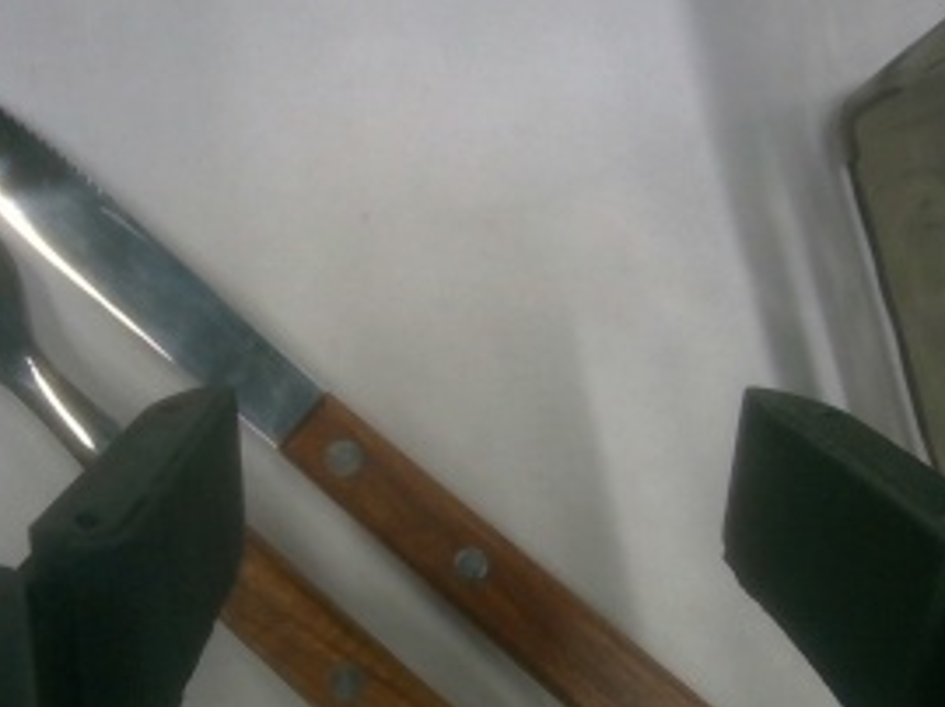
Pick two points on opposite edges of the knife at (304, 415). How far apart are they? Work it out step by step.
Real span ≈ 1.2 cm
Endpoints: (277, 449), (324, 393)
Apparent span = √((324 - 277)² + (449 - 393)²) = 73 px
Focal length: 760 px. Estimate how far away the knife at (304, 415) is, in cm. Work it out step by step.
Depth = focal length · real span / apparent span = 760 · 1.2 / 73 = 12.5 cm
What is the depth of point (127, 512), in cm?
6.5
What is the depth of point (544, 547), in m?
0.137
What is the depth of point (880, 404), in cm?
14.1
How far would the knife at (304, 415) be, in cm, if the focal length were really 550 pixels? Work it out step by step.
Depth = focal length · real span / apparent span = 550 · 1.2 / 73 = 9.0 cm
